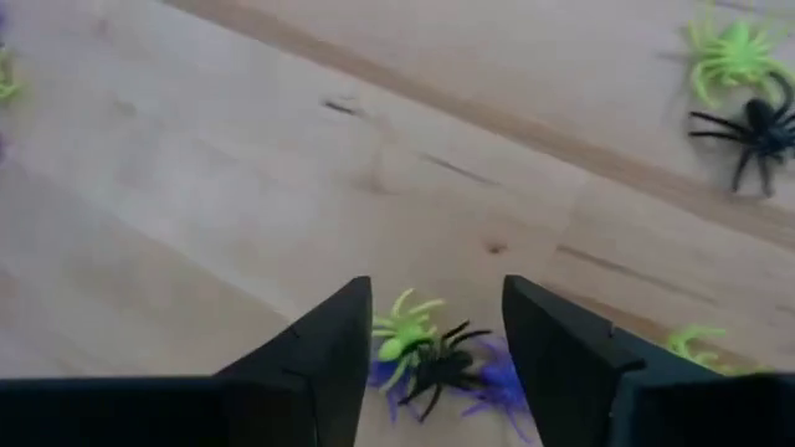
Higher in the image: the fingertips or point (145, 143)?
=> point (145, 143)
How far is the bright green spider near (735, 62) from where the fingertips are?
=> 10.8 cm
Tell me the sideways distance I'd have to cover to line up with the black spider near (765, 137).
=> right: 9.1 cm
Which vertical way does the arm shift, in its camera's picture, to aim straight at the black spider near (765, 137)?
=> up
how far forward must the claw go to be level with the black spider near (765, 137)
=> 1.8 cm
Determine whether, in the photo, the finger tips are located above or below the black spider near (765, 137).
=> below
